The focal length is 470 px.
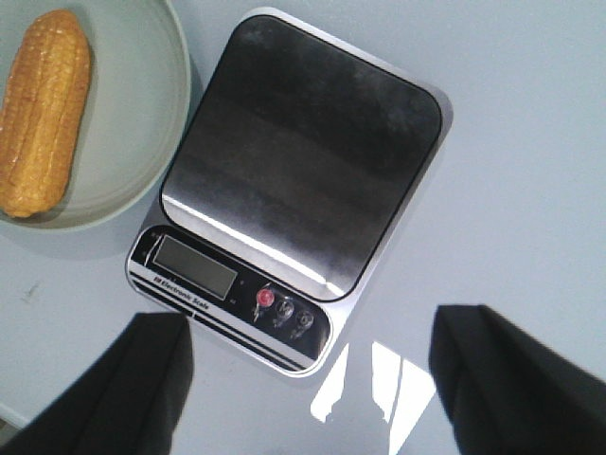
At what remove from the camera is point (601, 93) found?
0.300 meters

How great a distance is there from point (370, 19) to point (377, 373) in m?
0.238

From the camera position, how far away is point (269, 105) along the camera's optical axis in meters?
0.282

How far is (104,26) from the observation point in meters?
0.322

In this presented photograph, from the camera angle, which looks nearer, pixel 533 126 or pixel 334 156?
pixel 334 156

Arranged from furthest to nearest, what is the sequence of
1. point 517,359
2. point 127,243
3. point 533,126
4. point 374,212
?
point 127,243, point 533,126, point 374,212, point 517,359

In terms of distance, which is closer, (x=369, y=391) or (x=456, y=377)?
(x=456, y=377)

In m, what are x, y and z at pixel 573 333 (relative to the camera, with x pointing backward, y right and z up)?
(-0.308, 0.179, -0.076)

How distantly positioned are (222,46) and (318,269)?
16.4 centimetres

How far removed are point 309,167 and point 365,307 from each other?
108mm

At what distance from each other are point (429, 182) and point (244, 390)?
0.194 metres

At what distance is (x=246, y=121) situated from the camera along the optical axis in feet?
0.932

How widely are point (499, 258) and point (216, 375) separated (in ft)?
0.694

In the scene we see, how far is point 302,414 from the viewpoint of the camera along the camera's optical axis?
12.96 inches

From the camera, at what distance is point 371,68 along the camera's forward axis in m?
0.274

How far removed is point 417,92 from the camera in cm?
27.3

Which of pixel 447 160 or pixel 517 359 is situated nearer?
pixel 517 359

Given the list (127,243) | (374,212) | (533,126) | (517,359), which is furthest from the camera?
(127,243)

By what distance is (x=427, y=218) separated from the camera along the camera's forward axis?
0.314 meters

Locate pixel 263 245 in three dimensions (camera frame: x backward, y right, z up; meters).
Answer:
(-0.288, -0.023, -0.018)

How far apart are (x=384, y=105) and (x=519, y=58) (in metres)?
0.103

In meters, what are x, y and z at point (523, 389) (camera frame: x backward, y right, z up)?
(-0.086, 0.041, -0.032)

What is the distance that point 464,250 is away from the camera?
1.026 feet
